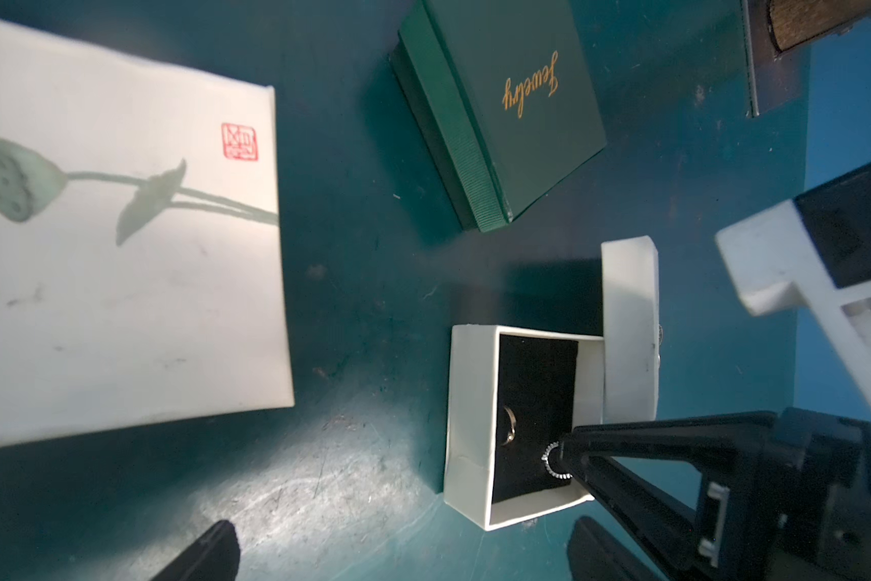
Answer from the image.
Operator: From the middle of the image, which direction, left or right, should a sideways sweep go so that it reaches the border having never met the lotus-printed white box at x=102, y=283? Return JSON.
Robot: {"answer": "right"}
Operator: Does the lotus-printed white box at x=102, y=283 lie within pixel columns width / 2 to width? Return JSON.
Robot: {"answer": "no"}
